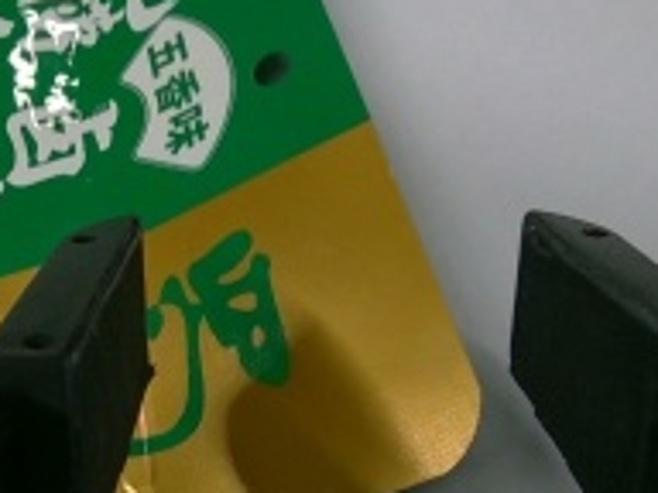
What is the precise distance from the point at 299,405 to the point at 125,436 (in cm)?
3.5

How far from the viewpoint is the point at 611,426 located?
3.12 inches

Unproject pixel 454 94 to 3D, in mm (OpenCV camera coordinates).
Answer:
(26, -32, 156)

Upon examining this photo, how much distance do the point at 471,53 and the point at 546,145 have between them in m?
0.029

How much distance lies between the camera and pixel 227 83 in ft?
0.471

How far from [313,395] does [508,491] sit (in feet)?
0.109

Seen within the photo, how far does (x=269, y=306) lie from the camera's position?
12.1cm

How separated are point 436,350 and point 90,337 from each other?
5.6cm

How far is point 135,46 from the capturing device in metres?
0.156

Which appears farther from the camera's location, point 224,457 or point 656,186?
point 656,186

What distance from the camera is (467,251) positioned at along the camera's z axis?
137 mm

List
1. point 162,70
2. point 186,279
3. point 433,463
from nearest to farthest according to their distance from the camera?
point 433,463 < point 186,279 < point 162,70

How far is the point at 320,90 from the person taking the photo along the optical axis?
0.446ft

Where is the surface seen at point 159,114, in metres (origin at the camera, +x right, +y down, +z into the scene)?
(-0.034, -0.026, 0.147)

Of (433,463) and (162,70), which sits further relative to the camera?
(162,70)

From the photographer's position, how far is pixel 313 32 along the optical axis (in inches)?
5.59

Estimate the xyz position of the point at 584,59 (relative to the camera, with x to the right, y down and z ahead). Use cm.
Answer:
(5.2, -3.8, 15.5)

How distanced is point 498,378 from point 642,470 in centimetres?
5.2

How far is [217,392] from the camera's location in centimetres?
11.9

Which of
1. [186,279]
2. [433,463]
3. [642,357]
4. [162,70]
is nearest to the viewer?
[642,357]

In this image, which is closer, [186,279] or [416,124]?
[186,279]

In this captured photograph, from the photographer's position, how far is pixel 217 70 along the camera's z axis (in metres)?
0.146

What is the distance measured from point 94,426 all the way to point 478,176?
0.094 metres
